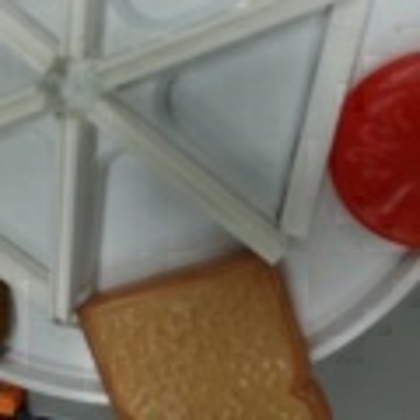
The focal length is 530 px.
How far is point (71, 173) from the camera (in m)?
0.180
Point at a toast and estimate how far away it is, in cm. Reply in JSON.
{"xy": [222, 337], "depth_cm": 19.9}
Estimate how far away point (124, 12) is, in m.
0.169
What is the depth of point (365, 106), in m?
0.171
